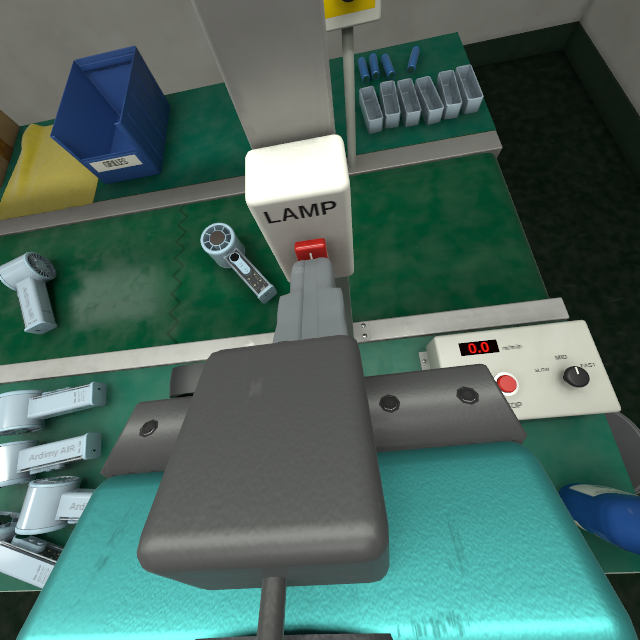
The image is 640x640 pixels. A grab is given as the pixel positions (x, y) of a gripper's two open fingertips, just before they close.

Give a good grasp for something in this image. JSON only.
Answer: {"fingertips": [[228, 273], [253, 256]]}

